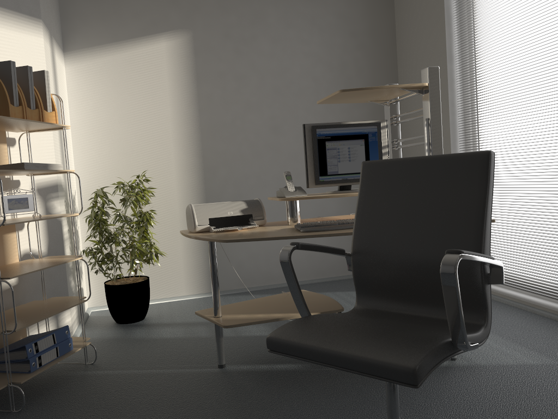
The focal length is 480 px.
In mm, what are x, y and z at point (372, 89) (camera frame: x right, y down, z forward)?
(523, -668, 2687)

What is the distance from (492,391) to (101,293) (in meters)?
3.13

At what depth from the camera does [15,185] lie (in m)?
2.86

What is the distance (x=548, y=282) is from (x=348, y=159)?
1587mm

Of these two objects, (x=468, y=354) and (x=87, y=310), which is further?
(x=87, y=310)

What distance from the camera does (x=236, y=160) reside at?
433 centimetres

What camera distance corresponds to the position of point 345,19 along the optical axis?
178 inches

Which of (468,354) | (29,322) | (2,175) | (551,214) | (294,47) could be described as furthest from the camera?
(294,47)

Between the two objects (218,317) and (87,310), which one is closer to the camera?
(218,317)

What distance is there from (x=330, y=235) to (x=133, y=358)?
4.82 ft

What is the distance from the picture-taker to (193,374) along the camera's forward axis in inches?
101

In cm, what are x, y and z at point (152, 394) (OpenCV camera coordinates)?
(-61, 90, 235)

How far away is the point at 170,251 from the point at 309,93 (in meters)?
1.91

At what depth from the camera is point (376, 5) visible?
460cm

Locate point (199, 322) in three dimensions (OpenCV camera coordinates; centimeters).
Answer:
(-58, 82, 352)

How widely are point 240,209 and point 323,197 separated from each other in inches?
19.1

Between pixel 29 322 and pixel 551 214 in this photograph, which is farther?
pixel 551 214

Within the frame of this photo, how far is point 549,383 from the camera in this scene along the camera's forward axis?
218 cm

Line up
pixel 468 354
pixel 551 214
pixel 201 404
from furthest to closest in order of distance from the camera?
pixel 551 214 → pixel 468 354 → pixel 201 404

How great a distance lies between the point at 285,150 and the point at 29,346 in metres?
2.71

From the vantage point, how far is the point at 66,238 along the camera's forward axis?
11.1 ft

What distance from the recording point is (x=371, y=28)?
15.1ft

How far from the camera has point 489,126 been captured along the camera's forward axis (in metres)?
3.78
